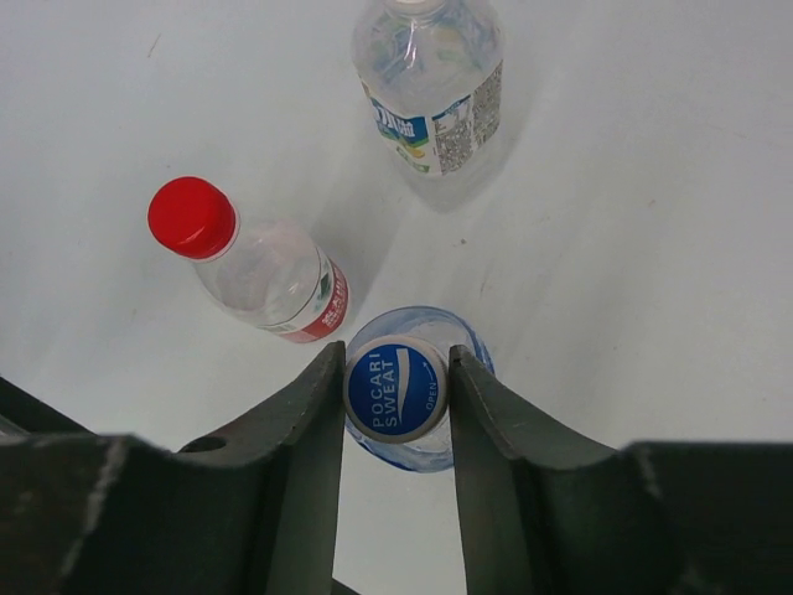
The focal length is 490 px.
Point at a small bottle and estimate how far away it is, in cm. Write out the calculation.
Location: (263, 269)
Opposite edges: (223, 308), (266, 220)
Size in the image = √((266 − 223)² + (308 − 220)²) = 98 px
Physical size ≈ 5.0 cm
Depth = focal length × physical size ÷ size in the image = 490 × 5.0 ÷ 98 = 25.0 cm
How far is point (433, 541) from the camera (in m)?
0.316
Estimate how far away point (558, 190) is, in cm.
34.9
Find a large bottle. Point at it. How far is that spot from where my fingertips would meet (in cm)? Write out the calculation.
Where the fingertips would meet: at (398, 355), depth ≈ 14.9 cm
Large bottle: at (425, 55), depth ≈ 20.9 cm
Ahead = object depth − fingertip depth = 20.9 − 14.9 = 6.0 cm
Right of the fingertips ≈ 1.1 cm
Down from the fingertips ≈ -12.3 cm
Total distance = √(ahead² + right² + down²) = √(6.0² + 1.1² + (-12.3)²) = 13.7 cm
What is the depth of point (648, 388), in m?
0.312
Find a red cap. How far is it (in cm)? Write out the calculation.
Location: (191, 216)
Opposite edges: (157, 194), (229, 242)
Size in the image = √((229 − 157)² + (242 − 194)²) = 87 px
Physical size ≈ 3.4 cm
Depth = focal length × physical size ÷ size in the image = 490 × 3.4 ÷ 87 = 19.1 cm
